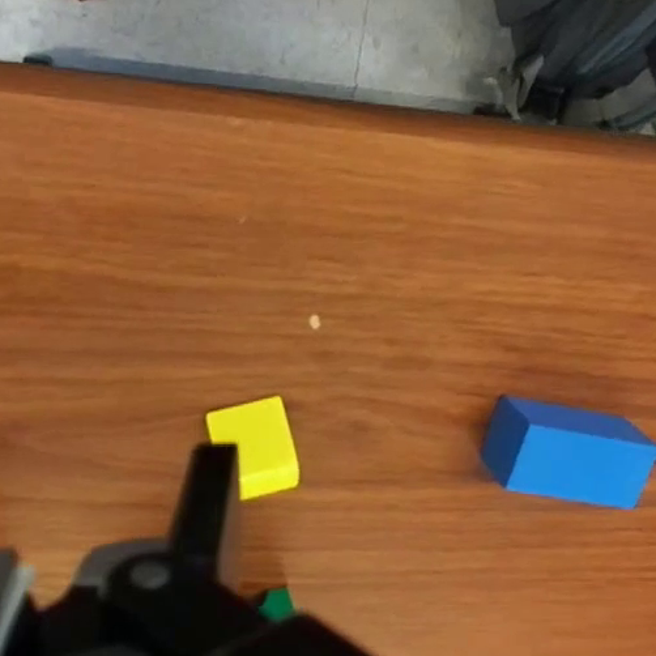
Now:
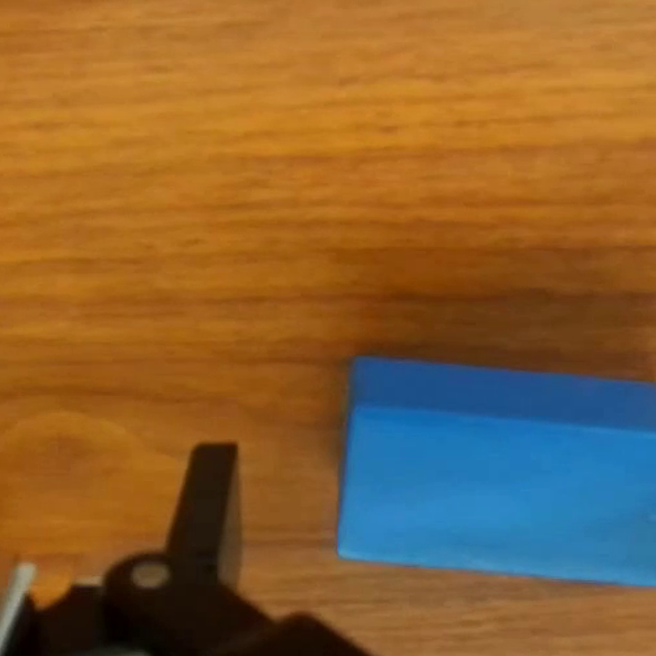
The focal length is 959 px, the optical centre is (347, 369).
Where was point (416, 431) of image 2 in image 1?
[551, 437]
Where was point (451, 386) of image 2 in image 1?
[556, 415]
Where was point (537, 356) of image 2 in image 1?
[579, 401]
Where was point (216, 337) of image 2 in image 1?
[444, 380]
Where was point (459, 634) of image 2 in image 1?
[515, 527]
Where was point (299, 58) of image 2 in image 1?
[513, 262]
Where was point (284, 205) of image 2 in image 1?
[489, 324]
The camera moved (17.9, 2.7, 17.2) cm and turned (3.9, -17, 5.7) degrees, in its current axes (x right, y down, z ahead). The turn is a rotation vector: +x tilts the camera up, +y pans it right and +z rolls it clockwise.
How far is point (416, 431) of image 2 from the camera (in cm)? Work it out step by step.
In image 1: (551, 437)
Lens distortion: small
Without the rotation = (551, 437) rotated by (-3.9, 17, -5.7) degrees = (892, 477)
Parallax in x = 892 − 416 = 476 px
Pixels from centre = 892 − 347 = 545 px
Depth = (focal length × move right − pixels from centre × move ahead) ÷ parallax = (959 × 17.9 − 545 × 17.2) ÷ 476 = (17166.1 − 9374) ÷ 476 = 7792.1 ÷ 476 = 16.4 cm
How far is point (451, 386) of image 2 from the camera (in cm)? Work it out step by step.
In image 1: (556, 415)
Lens distortion: small
Without the rotation = (556, 415) rotated by (-3.9, 17, -5.7) degrees = (895, 452)
Parallax in x = 895 − 451 = 444 px
Pixels from centre = 895 − 347 = 548 px
Depth = (focal length × move right − pixels from centre × move ahead) ÷ parallax = (959 × 17.9 − 548 × 17.2) ÷ 444 = (17166.1 − 9425.6) ÷ 444 = 7740.5 ÷ 444 = 17.4 cm
